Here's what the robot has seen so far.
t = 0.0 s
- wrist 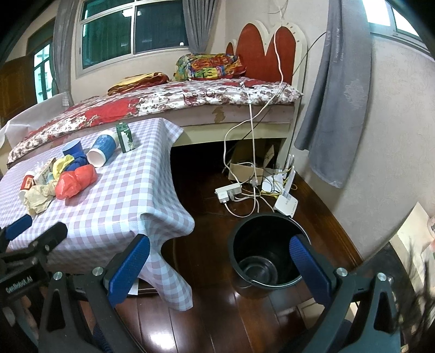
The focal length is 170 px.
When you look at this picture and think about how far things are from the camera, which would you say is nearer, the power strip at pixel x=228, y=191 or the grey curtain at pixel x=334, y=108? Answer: the grey curtain
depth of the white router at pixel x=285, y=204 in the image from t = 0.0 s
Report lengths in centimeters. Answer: 80.5 cm
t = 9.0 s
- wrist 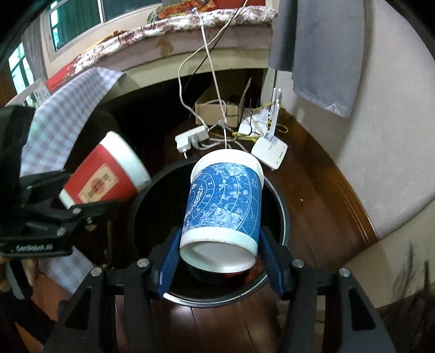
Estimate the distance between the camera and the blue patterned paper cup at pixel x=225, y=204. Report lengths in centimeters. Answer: 10.5 cm
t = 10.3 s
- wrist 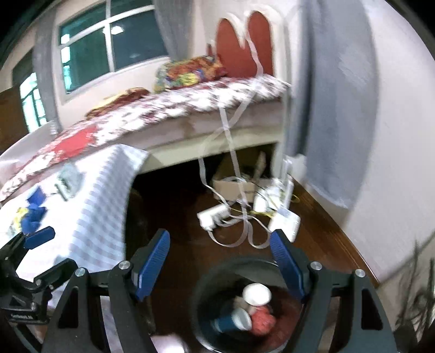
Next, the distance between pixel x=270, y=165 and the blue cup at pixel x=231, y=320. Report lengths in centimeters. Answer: 79.6 cm
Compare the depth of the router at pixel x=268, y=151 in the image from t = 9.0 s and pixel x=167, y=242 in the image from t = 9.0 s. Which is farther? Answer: the router at pixel x=268, y=151 in the image from t = 9.0 s
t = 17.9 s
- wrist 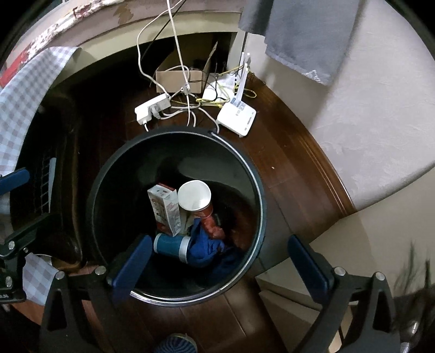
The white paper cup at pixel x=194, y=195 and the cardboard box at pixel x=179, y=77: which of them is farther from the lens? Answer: the cardboard box
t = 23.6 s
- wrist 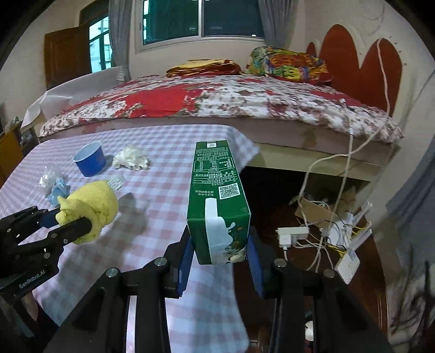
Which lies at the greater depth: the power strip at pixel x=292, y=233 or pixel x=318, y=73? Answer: pixel x=318, y=73
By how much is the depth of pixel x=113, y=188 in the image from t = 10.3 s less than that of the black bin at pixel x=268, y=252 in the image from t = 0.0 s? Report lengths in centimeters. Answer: 20.7 cm
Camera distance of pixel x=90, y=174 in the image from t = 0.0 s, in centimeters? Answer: 27.2 cm
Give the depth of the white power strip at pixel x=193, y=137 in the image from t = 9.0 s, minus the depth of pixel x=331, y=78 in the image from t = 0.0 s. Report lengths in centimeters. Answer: 24.6 cm
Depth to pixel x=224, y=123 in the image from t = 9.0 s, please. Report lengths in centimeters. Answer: 60.8 cm
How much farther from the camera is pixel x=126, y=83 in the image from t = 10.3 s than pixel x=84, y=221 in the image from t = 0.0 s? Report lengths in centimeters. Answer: 136.3 cm
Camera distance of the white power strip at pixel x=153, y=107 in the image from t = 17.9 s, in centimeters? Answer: 51.4 cm
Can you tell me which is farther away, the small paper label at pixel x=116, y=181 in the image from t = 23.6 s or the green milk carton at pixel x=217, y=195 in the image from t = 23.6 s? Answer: the small paper label
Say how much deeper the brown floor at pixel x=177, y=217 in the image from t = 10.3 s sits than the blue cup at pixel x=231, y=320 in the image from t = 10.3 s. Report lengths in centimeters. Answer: 42.8 cm
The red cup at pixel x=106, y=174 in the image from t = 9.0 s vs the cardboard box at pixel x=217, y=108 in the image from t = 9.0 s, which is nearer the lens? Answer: the red cup
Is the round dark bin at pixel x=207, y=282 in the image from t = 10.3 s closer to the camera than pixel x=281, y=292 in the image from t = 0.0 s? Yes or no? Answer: yes
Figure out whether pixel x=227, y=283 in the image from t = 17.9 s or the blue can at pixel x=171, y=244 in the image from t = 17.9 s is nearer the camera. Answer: pixel x=227, y=283 in the image from t = 17.9 s
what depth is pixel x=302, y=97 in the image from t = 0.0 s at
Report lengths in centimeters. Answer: 75.6 cm
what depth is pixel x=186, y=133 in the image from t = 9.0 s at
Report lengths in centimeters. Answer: 64.2 cm
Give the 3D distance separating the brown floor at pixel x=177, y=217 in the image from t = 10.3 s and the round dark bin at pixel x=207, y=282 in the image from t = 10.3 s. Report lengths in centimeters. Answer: 51.2 cm
